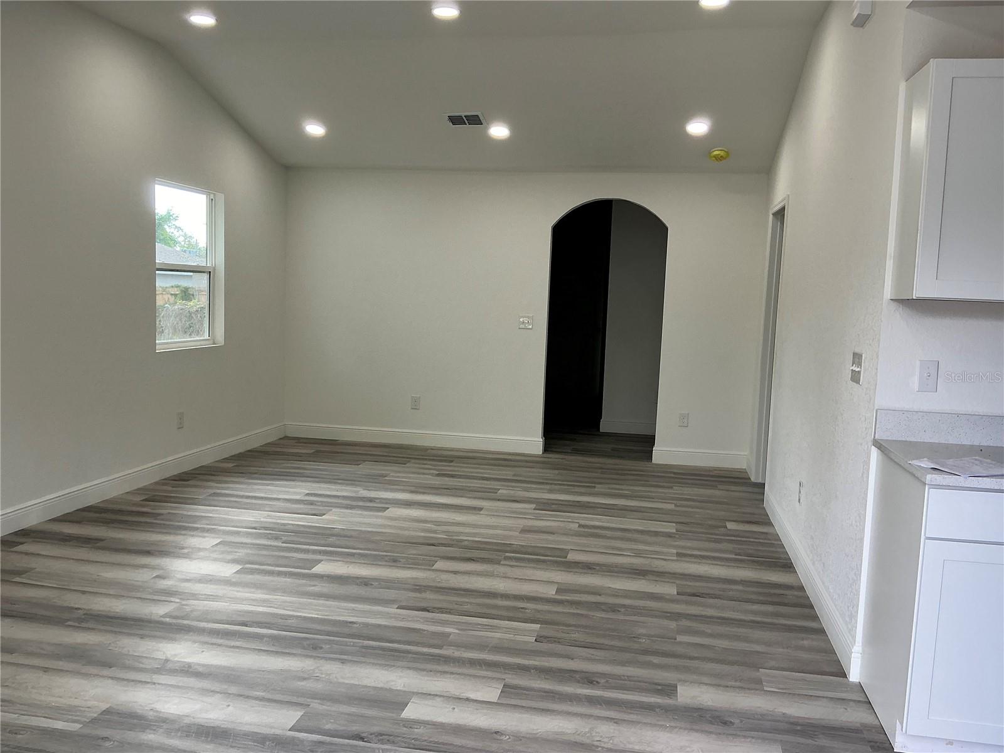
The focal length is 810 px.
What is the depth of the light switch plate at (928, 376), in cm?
288.9
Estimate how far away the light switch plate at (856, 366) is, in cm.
318.5
